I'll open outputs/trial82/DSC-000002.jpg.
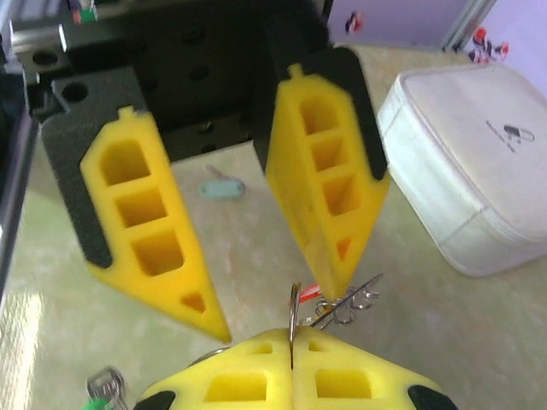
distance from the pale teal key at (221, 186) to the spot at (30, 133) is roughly twenty-two centimetres
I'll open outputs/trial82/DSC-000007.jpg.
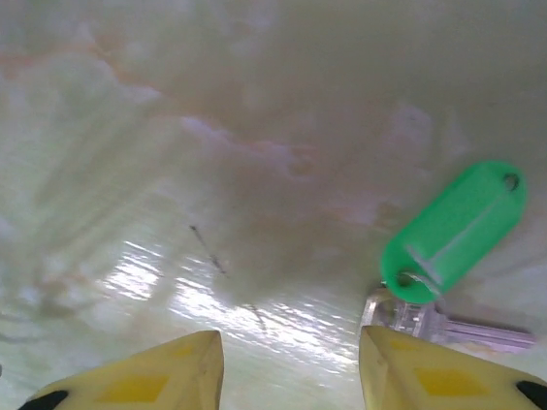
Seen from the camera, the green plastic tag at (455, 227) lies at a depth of ten centimetres.
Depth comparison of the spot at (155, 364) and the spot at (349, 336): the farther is the spot at (349, 336).
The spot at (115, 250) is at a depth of twelve centimetres.
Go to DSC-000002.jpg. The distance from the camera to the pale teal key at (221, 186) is forty-three centimetres.
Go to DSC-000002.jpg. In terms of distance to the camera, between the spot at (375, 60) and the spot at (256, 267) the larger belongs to the spot at (375, 60).
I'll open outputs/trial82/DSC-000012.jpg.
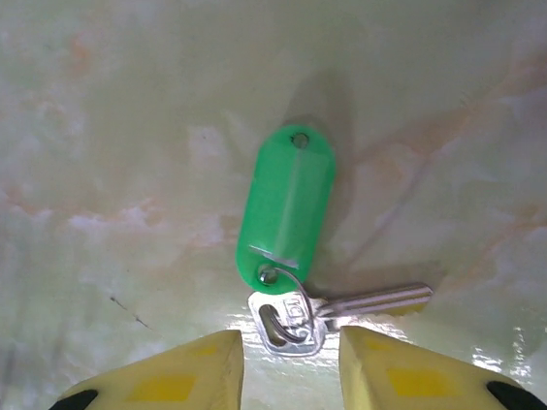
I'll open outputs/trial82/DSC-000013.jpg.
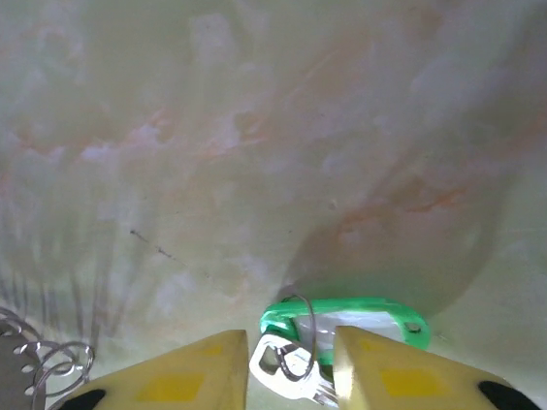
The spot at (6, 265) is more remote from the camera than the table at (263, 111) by seven centimetres.
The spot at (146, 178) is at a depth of thirteen centimetres.
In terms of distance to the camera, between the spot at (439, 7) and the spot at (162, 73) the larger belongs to the spot at (162, 73).
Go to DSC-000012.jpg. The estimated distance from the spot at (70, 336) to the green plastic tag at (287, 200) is eleven centimetres.
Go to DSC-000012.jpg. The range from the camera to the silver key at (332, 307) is eleven centimetres.
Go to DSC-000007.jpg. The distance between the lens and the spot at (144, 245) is twelve centimetres.
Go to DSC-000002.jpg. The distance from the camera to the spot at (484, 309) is forty-one centimetres.
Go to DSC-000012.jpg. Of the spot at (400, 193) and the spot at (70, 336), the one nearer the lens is the spot at (400, 193).
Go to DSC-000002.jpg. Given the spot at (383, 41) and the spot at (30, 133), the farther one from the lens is the spot at (383, 41).
